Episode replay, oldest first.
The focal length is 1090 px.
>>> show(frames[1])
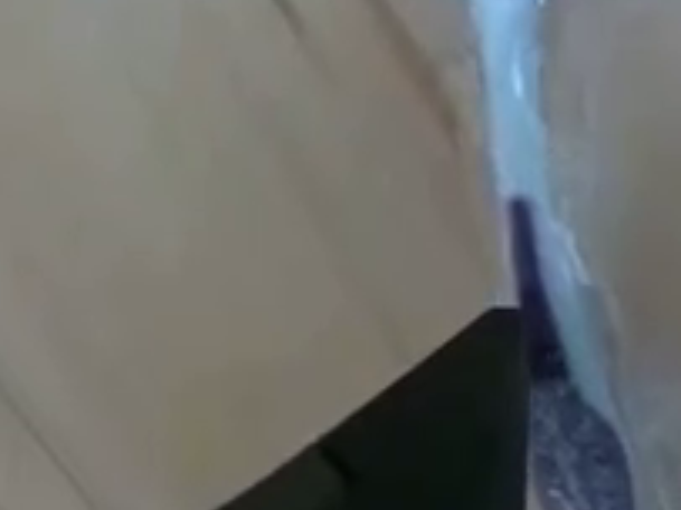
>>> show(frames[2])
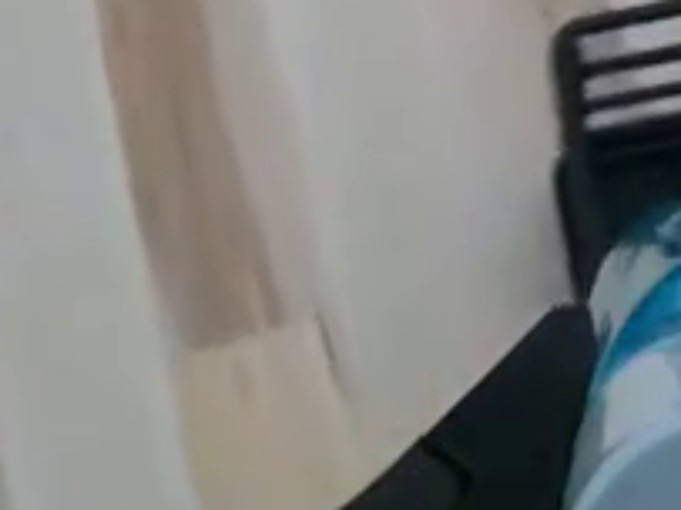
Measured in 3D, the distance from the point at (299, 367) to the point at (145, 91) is 8.4 cm.
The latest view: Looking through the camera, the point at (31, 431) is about 29.1 cm away.
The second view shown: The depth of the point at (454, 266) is 27.2 cm.
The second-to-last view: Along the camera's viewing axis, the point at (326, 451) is 7.7 cm out.
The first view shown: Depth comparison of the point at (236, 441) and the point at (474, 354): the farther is the point at (236, 441).
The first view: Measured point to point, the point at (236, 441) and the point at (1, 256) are 3.3 cm apart.
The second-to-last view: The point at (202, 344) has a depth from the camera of 13.2 cm.
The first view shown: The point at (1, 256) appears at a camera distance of 13.3 cm.
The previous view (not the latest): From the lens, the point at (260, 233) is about 12.9 cm away.
